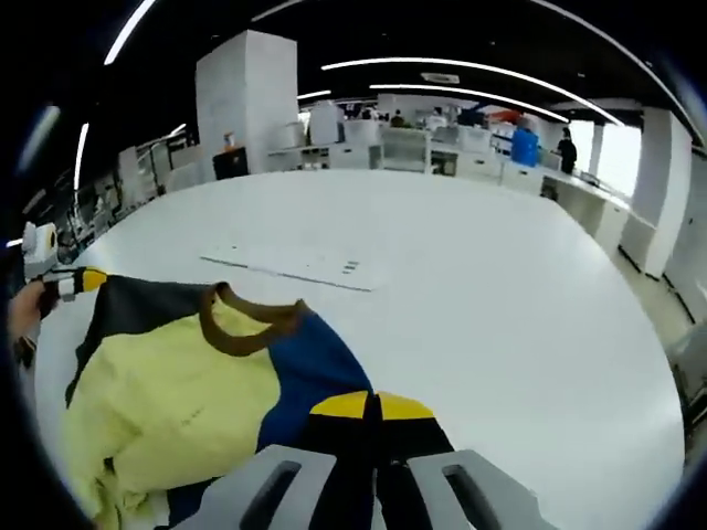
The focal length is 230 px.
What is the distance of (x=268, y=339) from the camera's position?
17.6cm

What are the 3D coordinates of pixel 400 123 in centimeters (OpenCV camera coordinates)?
(84.6, -401.1, 480.9)

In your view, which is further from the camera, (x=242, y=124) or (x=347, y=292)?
(x=242, y=124)

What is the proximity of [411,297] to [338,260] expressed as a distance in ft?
0.346

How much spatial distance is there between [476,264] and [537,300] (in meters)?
0.090

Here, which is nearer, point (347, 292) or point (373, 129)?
point (347, 292)

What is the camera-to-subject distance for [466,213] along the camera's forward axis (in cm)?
40.9

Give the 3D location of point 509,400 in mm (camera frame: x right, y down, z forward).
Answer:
(103, 84, 131)

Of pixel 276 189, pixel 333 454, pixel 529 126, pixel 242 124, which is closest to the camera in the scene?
pixel 333 454

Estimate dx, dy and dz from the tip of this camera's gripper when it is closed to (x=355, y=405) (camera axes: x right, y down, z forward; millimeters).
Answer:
(-16, -2, -36)

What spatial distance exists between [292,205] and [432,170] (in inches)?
67.58

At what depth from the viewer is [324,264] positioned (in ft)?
0.906

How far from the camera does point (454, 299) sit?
0.721ft

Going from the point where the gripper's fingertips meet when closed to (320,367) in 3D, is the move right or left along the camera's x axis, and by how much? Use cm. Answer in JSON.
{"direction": "left", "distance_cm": 4.1}

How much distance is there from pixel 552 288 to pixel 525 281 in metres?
0.043

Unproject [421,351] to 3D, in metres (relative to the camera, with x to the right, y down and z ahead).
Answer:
(0.043, 0.053, 0.175)

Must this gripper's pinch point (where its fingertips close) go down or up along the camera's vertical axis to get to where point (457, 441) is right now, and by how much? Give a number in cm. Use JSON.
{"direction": "down", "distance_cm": 4.3}

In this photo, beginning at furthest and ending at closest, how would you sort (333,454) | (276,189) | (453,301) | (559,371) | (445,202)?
(276,189)
(445,202)
(453,301)
(559,371)
(333,454)

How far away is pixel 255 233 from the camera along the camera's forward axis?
1.191 ft

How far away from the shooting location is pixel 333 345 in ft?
0.521

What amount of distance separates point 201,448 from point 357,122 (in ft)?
7.715

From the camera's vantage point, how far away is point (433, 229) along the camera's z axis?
350 millimetres

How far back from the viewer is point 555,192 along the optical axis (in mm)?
2202

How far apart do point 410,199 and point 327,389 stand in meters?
0.432

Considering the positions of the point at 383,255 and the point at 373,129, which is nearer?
the point at 383,255

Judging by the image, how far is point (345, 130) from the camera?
189.4 cm

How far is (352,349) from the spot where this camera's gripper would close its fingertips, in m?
0.056
